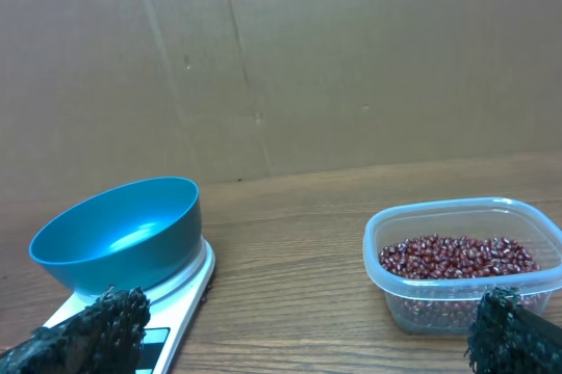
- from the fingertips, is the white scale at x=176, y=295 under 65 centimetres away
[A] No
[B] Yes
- [B]
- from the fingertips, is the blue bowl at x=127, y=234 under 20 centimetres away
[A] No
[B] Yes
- [A]
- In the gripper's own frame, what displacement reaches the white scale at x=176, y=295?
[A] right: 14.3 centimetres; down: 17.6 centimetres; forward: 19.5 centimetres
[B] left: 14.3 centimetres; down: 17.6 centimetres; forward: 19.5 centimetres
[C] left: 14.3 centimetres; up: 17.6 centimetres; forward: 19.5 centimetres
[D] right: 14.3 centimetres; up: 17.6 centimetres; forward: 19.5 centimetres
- [B]
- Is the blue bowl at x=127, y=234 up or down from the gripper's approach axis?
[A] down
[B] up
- [A]
